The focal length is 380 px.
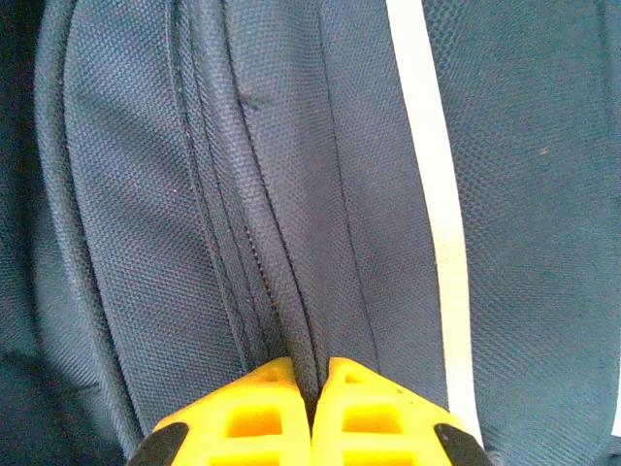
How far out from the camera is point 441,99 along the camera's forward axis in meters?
0.12

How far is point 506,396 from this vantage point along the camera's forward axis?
0.454 feet

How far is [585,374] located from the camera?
0.458ft

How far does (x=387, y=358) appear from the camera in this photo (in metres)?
0.12

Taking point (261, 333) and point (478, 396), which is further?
point (478, 396)

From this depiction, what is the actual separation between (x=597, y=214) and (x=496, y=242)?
0.04m

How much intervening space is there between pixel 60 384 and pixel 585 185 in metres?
0.18

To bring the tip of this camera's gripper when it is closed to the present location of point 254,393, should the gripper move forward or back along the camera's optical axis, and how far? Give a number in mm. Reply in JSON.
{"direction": "back", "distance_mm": 21}

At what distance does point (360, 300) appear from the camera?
0.11 metres

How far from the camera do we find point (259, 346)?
3.59 inches

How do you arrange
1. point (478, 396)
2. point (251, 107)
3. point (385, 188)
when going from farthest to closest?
point (478, 396)
point (385, 188)
point (251, 107)

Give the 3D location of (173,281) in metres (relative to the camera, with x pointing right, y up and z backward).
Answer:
(-0.035, -0.011, -0.098)

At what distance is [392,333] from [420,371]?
0.063 feet

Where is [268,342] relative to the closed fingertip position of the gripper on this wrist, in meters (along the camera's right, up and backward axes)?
(-0.011, 0.010, 0.003)

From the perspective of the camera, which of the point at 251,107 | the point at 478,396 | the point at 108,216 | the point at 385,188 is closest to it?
the point at 251,107

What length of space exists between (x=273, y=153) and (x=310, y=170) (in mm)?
12

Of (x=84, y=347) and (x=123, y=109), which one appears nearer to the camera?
(x=123, y=109)

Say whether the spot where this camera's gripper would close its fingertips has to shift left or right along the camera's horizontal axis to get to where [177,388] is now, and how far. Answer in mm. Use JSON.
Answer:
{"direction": "left", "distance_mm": 36}

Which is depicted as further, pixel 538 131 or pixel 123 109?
pixel 538 131

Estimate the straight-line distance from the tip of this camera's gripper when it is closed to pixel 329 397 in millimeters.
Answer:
23

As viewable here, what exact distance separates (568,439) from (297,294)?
0.14m

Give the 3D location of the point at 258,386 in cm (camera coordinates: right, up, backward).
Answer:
(-1.0, -3.0, -7.6)

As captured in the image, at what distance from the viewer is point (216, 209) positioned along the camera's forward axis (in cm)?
8.5

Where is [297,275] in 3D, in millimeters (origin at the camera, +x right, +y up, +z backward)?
(-3, -8, -79)

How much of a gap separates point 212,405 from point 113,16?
90 mm

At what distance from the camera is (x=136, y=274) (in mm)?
96

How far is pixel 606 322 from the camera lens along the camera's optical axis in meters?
0.14
